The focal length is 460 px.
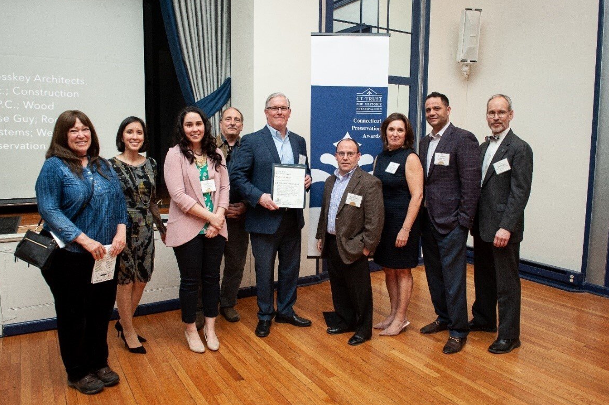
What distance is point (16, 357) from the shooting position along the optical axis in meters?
2.87

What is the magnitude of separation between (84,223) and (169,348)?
1.13 m

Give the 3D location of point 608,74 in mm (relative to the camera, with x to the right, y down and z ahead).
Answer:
(2727, -1149, 4095)

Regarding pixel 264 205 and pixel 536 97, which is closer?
pixel 264 205

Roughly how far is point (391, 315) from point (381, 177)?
1050mm

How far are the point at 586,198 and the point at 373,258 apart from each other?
96.6 inches

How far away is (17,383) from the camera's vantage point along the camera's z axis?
101 inches

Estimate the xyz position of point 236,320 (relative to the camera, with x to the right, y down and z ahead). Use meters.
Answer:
(-0.52, 0.90, 3.50)

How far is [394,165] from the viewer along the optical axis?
3.02 m

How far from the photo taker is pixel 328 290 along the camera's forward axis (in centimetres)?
435

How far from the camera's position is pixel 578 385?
2.61 metres

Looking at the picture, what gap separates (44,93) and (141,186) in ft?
5.89

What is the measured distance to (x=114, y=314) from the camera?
3.52 metres

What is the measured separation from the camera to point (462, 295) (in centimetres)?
307

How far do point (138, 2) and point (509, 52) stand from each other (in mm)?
3825

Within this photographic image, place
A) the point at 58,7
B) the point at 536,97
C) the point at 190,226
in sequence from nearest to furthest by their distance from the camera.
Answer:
1. the point at 190,226
2. the point at 58,7
3. the point at 536,97

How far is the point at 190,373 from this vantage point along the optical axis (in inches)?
105

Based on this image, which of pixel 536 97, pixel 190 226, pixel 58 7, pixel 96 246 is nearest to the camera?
pixel 96 246

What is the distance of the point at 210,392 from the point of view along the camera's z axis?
2.46 meters

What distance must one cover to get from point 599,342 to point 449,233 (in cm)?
136

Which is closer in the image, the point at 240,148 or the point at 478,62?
the point at 240,148

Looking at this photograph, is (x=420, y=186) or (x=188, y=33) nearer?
(x=420, y=186)

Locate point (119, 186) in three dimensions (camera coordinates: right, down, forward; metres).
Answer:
(-0.99, -0.09, 2.43)
